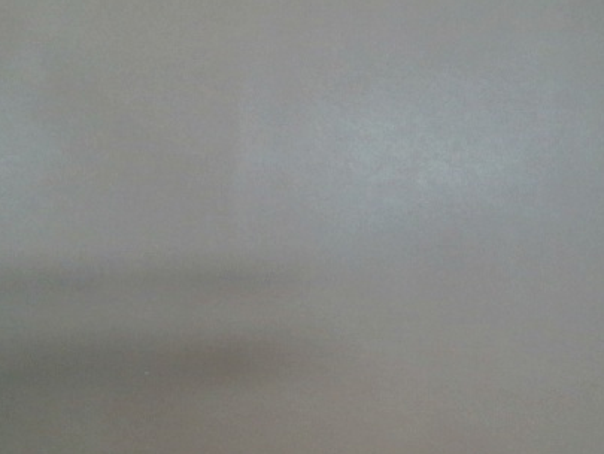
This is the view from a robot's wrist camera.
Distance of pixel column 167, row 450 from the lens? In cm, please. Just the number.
64.5
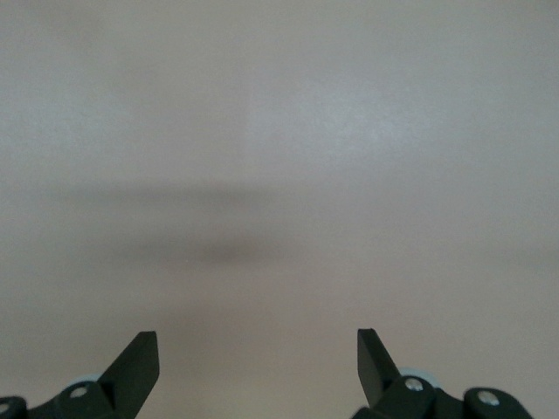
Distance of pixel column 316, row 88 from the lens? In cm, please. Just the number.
52.0
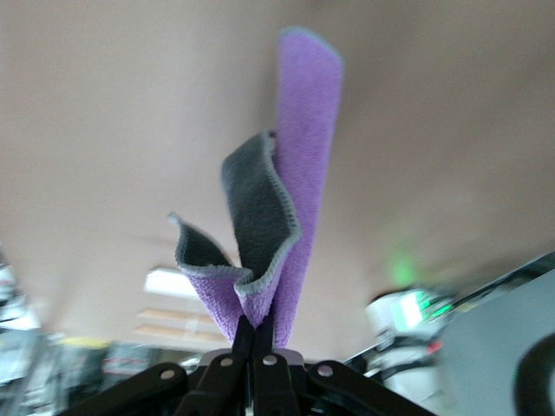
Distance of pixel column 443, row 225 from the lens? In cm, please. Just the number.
68.7
